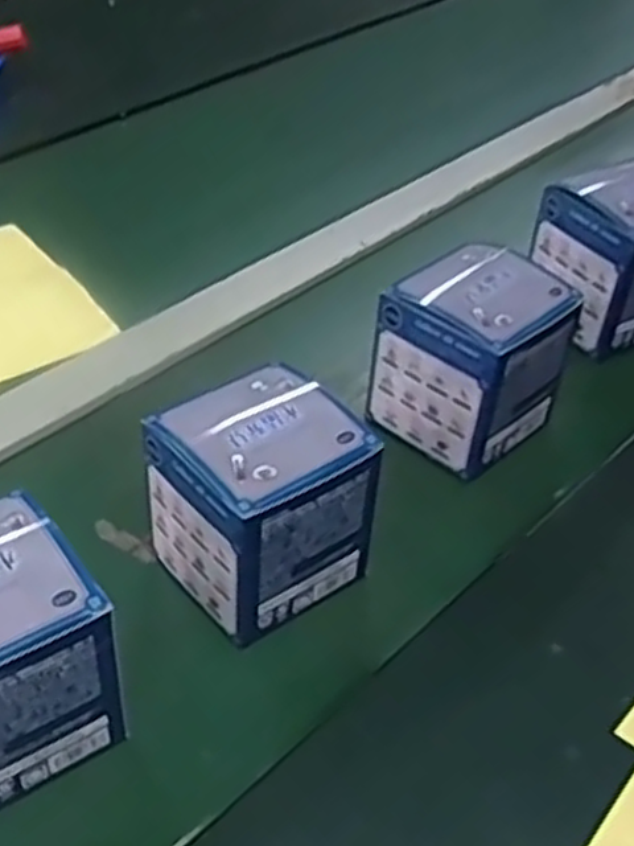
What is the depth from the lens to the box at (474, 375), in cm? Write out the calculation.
Edge pixels: (470, 244), (470, 479)
Real size across the view ≈ 13.5 cm
Size in pixels = 479 - 244 = 235 px
Focal length ≈ 960 px
Depth = focal length * real size / size in pixels = 960 * 13.5 / 235 = 55.1 cm
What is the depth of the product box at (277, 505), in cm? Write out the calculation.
Edge pixels: (257, 368), (257, 640)
Real size across the view ≈ 13.1 cm
Size in pixels = 640 - 368 = 272 px
Depth = focal length * real size / size in pixels = 960 * 13.1 / 272 = 46.2 cm
